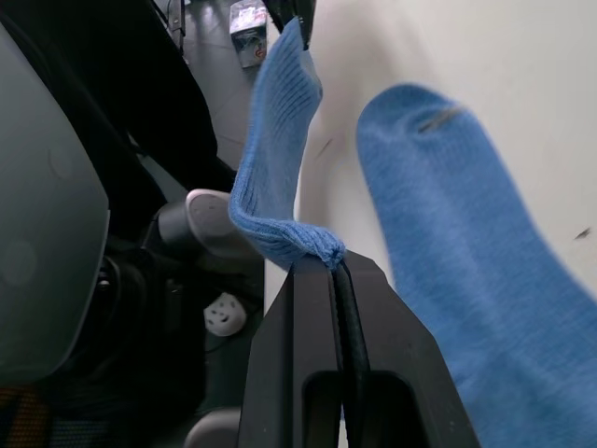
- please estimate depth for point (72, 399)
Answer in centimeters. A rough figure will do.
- 26 cm
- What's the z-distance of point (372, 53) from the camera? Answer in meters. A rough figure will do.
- 0.26 m
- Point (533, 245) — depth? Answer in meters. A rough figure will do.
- 0.17 m
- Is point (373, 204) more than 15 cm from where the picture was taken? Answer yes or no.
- yes
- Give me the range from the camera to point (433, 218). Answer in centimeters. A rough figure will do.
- 19 cm
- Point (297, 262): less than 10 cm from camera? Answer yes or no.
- yes
